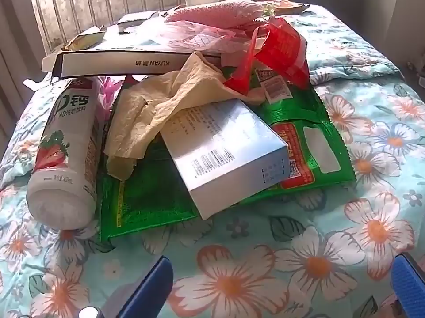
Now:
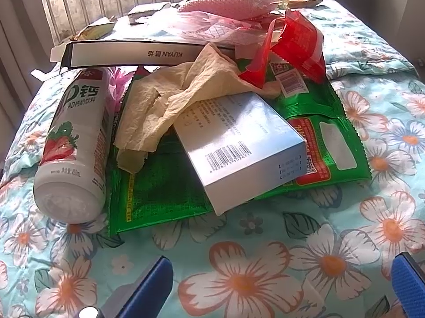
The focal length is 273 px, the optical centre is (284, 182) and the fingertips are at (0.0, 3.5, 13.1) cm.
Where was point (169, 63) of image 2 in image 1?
[156, 72]
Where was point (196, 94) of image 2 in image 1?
[181, 102]
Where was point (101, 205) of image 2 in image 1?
[92, 211]
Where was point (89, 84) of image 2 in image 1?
[80, 93]
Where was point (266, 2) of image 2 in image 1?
[250, 10]
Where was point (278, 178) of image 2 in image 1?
[261, 182]
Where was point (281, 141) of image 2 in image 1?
[264, 146]
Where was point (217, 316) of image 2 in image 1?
out of view
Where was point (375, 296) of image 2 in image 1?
[361, 297]
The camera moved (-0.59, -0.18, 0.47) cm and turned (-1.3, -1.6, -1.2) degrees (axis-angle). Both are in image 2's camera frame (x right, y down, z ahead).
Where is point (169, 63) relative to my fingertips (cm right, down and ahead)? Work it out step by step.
Match in image 1: (156, 72)
Lens distortion: too large to triangulate
Estimated depth ≈ 22.7 cm
Right of the camera ≈ -11.1 cm
Down from the camera ≈ -11.4 cm
From the fingertips = (right, down, depth) − fingertips = (-11.1, -11.4, 22.7) − (0.0, 3.5, 13.1) = (-11.1, -14.9, 9.6) cm
Would closing now pinch that exact spot? no
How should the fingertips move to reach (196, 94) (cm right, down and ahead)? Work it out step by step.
Match in image 1: (181, 102)
Lens distortion: too large to triangulate
Estimated depth ≈ 17.5 cm
Right of the camera ≈ -6.1 cm
Down from the camera ≈ -6.1 cm
From the fingertips = (right, down, depth) − fingertips = (-6.1, -6.1, 17.5) − (0.0, 3.5, 13.1) = (-6.1, -9.6, 4.4) cm
Would closing now pinch that exact spot? no
